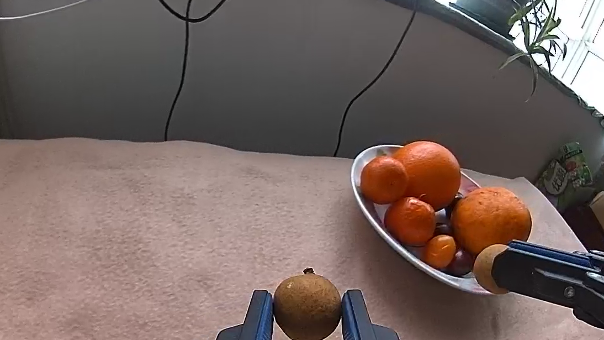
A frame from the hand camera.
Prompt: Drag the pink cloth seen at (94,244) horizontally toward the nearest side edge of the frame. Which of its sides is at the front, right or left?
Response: Left

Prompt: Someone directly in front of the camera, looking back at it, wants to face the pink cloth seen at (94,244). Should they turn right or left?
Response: Right

